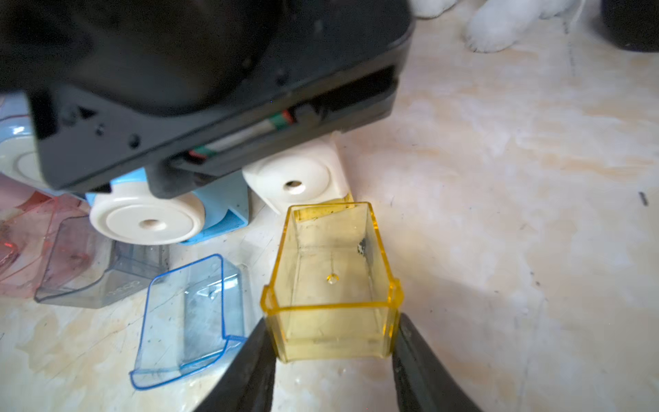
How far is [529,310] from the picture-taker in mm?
130

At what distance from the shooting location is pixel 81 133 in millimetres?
70

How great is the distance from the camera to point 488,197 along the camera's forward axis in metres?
0.162

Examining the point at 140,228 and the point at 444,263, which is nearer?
the point at 140,228

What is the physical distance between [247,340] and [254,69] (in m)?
0.079

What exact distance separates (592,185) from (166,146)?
0.239 metres

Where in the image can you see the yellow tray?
(332, 285)

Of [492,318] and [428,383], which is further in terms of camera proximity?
[492,318]

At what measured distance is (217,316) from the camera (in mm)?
158

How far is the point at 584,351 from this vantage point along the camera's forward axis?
0.119m

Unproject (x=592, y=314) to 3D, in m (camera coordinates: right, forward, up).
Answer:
(0.141, 0.124, -0.057)

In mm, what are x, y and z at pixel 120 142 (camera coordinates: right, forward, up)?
(-63, 68, 17)

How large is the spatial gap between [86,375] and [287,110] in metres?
0.224

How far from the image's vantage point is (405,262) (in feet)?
0.502

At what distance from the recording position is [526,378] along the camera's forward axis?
118mm

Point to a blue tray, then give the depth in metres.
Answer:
(193,313), 0.162 metres

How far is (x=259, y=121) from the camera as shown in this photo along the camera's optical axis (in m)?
0.068

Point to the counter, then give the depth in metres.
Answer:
(500, 213), 0.156 metres

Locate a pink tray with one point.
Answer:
[21,242]

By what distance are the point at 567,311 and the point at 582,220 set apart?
0.057m

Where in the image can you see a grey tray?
[90,272]

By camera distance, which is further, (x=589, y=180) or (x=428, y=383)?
(x=589, y=180)
